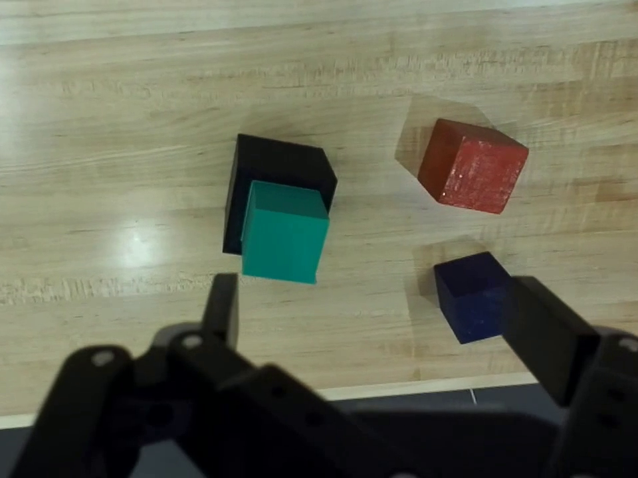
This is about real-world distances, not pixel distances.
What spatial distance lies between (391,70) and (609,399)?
30.2 centimetres

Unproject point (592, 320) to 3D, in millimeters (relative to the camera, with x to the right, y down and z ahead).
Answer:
(265, 79, 496)

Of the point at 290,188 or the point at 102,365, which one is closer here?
the point at 102,365

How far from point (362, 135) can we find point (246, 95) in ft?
0.304

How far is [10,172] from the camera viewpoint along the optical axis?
353 millimetres

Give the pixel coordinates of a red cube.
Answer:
(484,174)

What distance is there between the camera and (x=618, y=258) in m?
0.462

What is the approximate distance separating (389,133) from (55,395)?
0.324m

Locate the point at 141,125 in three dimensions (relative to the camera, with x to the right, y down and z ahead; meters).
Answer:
(-0.131, -0.084, 0.350)

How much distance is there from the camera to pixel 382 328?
467mm

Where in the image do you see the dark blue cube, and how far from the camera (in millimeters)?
(469, 301), 404 millimeters

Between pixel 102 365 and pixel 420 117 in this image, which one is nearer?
pixel 102 365

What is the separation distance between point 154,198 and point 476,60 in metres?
0.262

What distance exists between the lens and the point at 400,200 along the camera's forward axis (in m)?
0.405

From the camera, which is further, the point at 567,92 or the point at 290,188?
the point at 567,92

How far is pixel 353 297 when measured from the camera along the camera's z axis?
446 millimetres

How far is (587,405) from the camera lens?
0.299 ft

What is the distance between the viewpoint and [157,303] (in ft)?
1.392

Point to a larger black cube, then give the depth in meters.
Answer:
(283, 155), 0.340 meters

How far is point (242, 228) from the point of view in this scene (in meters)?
0.320

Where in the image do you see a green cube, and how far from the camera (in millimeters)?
(283,241), 277 millimeters
